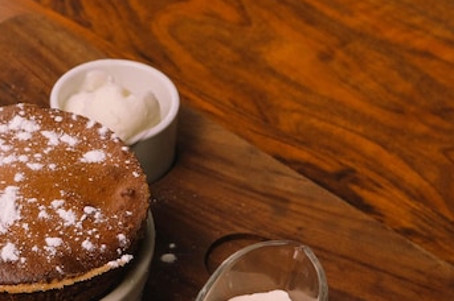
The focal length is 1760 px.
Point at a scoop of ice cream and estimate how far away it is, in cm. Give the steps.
Position in the image: (114, 106)
Edge pixels: (76, 91), (158, 122)
Span in pixels = sqrt((158 - 76)^2 + (122 - 91)^2) = 88 px
Actual span: about 3.8 cm
Depth = focal length * actual span / span in pixels = 1760 * 3.8 / 88 = 76.0 cm
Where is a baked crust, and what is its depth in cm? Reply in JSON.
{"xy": [15, 210], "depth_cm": 66.7}
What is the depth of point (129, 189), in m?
0.68
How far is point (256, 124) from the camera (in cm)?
82.7
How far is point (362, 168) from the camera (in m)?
0.80
